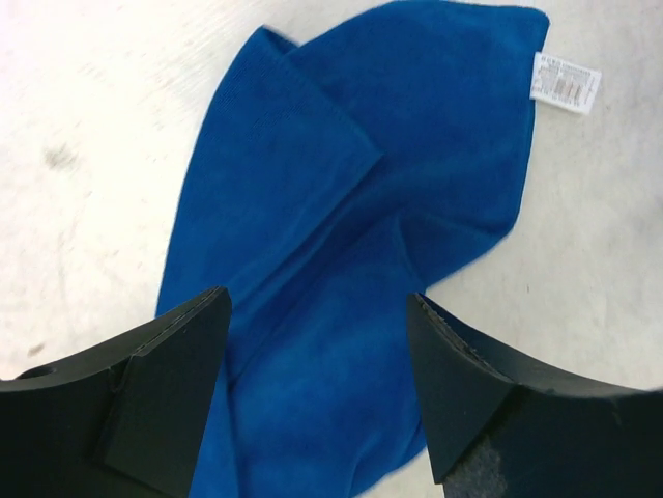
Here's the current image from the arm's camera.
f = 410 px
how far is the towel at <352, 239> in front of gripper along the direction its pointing Approx. 0.080 m.
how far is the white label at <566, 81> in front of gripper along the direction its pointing Approx. 0.146 m.
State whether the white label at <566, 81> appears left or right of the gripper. From what I can see, right.
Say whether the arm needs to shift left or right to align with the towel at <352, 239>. Should be right.
